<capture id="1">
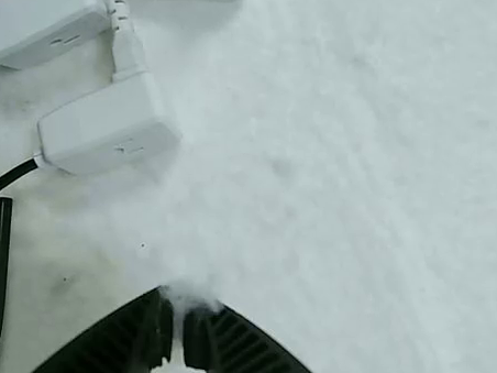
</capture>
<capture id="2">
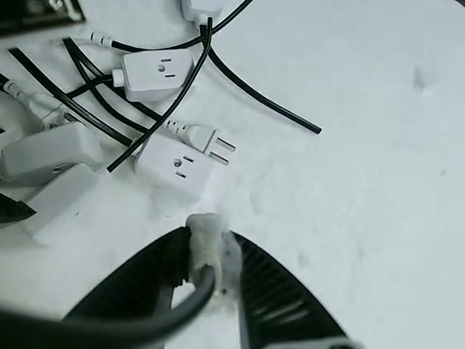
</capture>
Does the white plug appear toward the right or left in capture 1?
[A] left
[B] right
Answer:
A
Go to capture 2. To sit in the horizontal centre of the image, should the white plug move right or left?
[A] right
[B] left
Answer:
A
